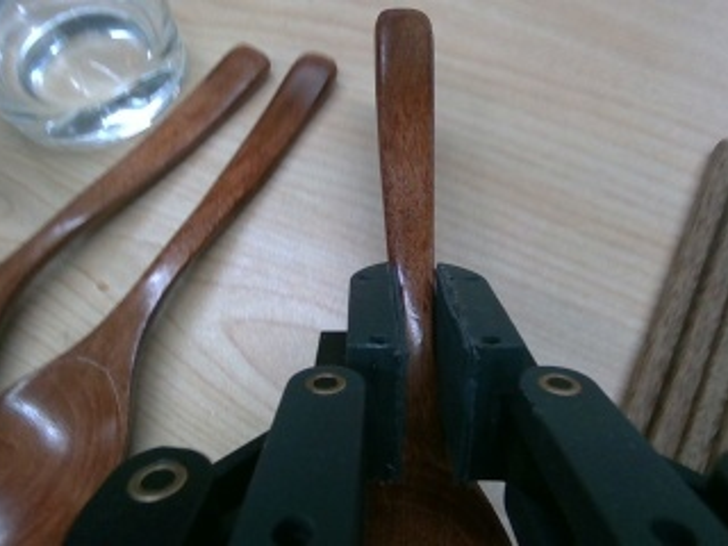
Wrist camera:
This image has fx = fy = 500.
**Question:** How far off is the wooden spoon at (408, 149) from whoever took this picture? Answer in a sentence.
**Answer:** The depth at the wooden spoon at (408, 149) is 4.0 inches.

**Question:** distance from camera to the point at (424, 187)? Answer in a sentence.
**Answer:** Relative to the camera, the point at (424, 187) sits at a depth of 3.9 inches.

**Question:** I'm checking: the point at (160, 37) further than 20 inches from the camera?
**Answer:** no

